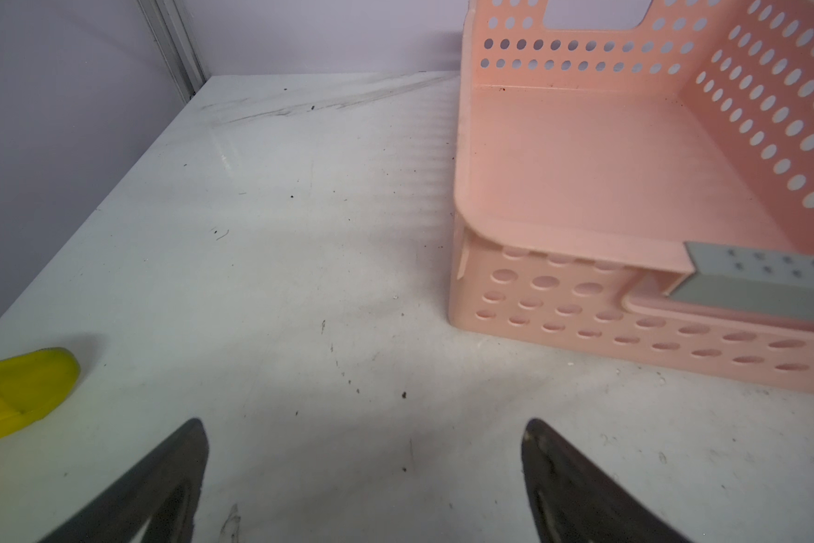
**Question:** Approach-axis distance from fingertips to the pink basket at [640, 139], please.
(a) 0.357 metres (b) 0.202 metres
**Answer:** (b) 0.202 metres

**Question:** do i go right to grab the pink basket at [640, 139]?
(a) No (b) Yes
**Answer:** (b) Yes

